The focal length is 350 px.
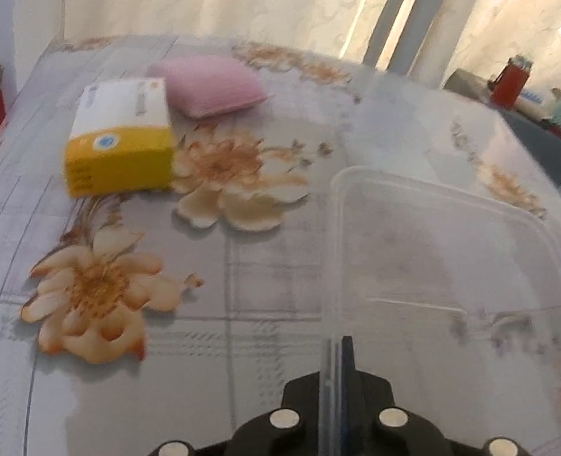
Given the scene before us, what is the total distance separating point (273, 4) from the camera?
33.19 inches

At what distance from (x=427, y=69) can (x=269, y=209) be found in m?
0.99

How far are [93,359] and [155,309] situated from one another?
0.133 feet

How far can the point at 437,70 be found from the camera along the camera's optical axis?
37.68 inches

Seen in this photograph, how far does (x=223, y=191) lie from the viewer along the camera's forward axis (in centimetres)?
23.2

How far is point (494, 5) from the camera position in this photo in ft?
2.67

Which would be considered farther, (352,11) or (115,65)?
(352,11)

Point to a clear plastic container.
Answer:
[444, 247]

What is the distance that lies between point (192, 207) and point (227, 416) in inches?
5.01

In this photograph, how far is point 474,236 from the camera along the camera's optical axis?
24.0cm

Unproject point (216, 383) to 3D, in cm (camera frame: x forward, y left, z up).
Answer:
(14.3, 3.0, -6.7)

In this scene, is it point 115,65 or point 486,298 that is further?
point 115,65

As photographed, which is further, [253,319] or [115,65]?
[115,65]

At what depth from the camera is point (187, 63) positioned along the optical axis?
0.30m

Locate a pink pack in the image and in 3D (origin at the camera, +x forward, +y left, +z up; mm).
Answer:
(211, 85), at (283, 62, 123)

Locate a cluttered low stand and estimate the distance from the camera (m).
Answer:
(547,147), 0.924 m

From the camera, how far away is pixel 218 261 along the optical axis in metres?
0.19

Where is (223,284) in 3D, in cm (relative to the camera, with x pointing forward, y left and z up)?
(18.1, 3.0, -2.9)

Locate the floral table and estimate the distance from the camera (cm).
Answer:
(45, 424), 10.9 cm

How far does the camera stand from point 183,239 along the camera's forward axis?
0.20 m

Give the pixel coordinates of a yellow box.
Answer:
(120,139)

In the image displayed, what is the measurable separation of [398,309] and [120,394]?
0.15 metres
